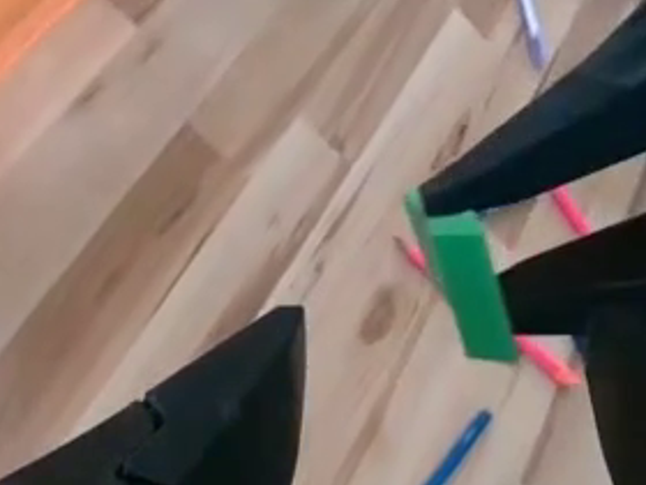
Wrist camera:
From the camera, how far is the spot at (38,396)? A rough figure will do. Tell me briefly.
Depth: 325 mm.

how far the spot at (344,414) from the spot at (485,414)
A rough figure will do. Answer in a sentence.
I get 106 mm.

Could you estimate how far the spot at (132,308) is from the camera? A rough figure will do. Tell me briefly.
349 mm, roughly.

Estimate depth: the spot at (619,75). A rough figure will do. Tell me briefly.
Looks like 117 mm.

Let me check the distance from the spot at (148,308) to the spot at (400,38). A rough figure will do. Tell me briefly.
About 223 mm.

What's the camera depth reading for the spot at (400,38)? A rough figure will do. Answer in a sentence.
I'd estimate 451 mm.

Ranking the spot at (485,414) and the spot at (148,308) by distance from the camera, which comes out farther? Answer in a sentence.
The spot at (485,414) lies farther out.

